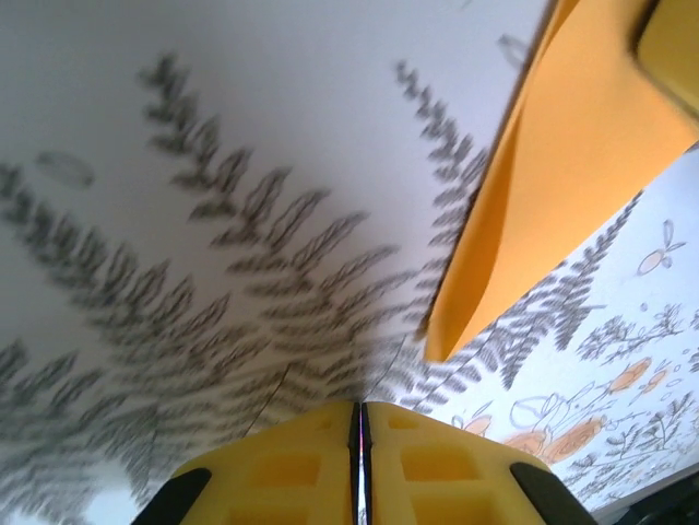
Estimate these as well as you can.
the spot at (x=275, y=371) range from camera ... 7.8 cm
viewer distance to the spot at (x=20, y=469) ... 6.7 cm
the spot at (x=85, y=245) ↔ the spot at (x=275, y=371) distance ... 3.9 cm
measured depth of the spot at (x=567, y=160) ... 7.5 cm
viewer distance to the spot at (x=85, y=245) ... 5.1 cm
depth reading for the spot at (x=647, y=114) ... 7.4 cm
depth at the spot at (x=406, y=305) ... 8.2 cm
